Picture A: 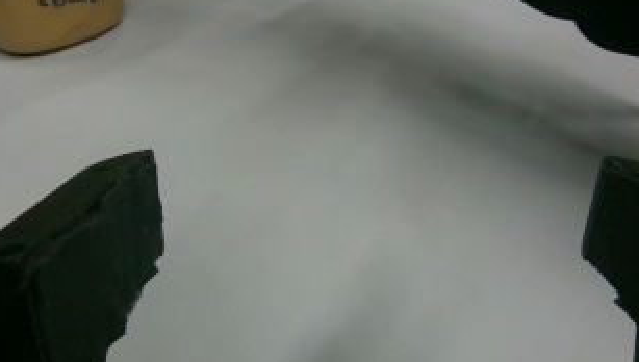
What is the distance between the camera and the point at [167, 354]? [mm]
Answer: 163
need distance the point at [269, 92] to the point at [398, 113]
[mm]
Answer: 80
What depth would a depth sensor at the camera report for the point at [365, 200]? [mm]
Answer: 227
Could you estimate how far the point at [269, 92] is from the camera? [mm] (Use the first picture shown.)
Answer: 267
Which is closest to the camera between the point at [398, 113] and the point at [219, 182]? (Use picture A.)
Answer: point at [219, 182]
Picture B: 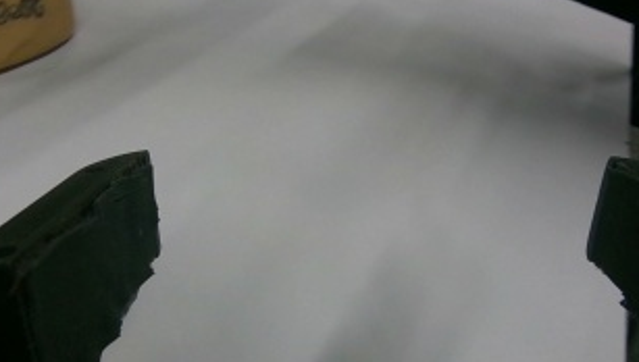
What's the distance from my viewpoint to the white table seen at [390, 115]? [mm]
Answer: 267
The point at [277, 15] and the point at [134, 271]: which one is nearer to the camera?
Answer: point at [134, 271]
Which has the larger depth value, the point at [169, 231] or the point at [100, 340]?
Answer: point at [169, 231]
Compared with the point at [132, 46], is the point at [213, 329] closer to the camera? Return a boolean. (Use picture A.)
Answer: True
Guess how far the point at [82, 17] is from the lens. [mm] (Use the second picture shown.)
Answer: 287
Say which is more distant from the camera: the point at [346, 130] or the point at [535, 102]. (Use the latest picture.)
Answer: point at [535, 102]
